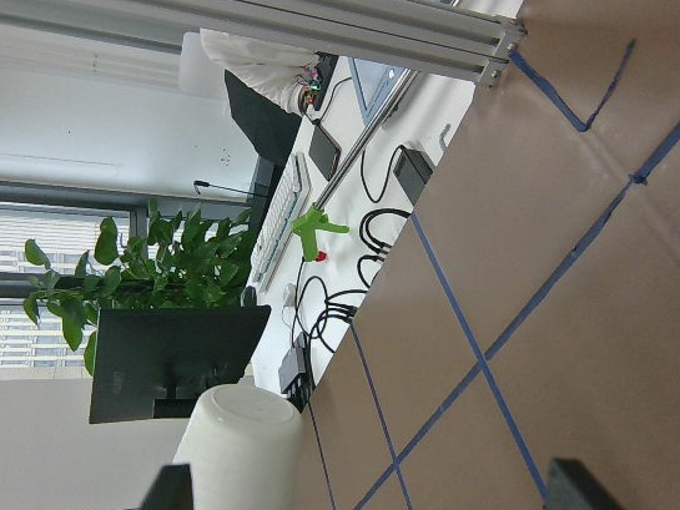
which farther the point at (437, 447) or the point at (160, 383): The point at (160, 383)
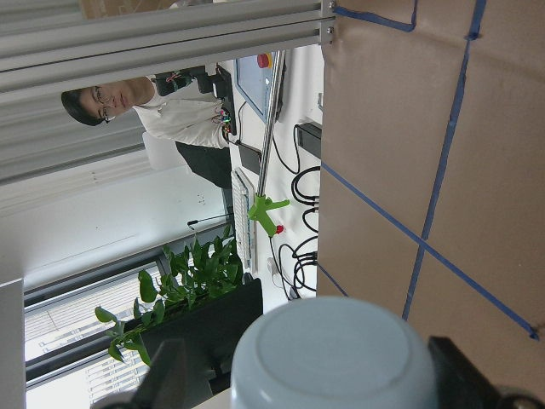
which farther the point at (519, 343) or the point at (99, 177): The point at (99, 177)
